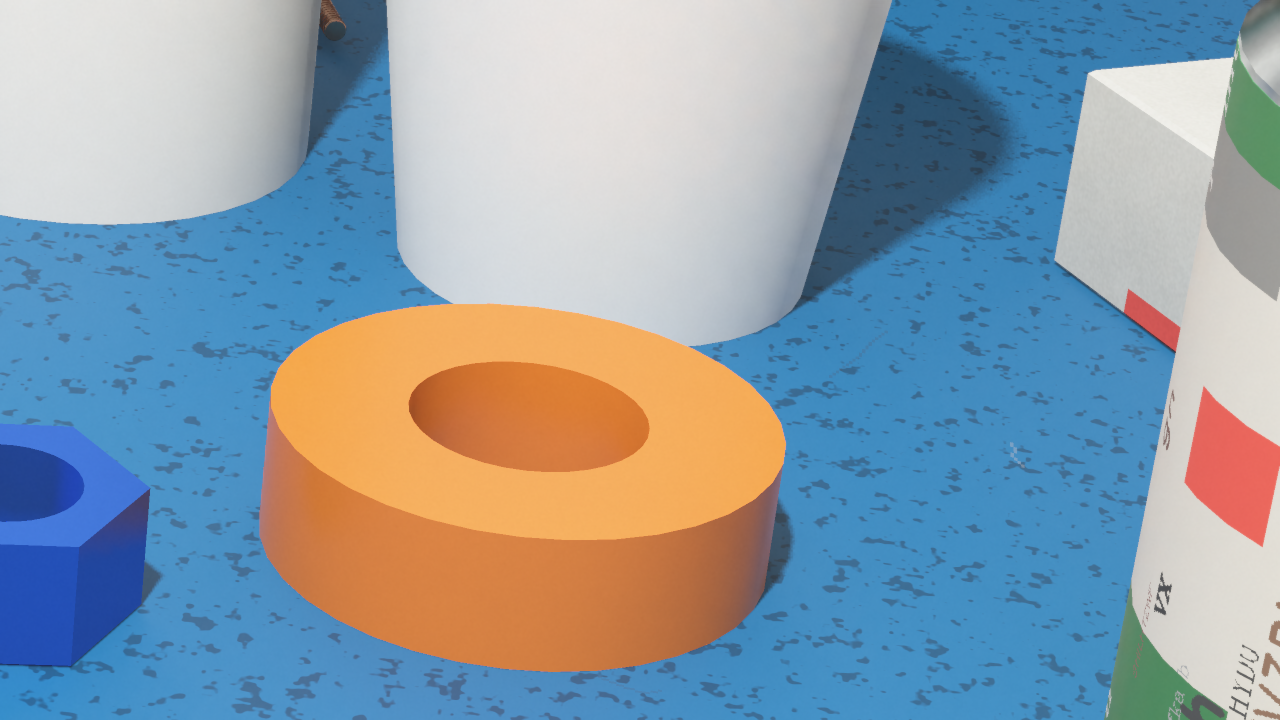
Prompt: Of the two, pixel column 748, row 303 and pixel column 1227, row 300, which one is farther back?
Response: pixel column 748, row 303

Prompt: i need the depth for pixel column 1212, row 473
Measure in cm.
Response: 42.1

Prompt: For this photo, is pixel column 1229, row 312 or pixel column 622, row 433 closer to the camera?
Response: pixel column 1229, row 312

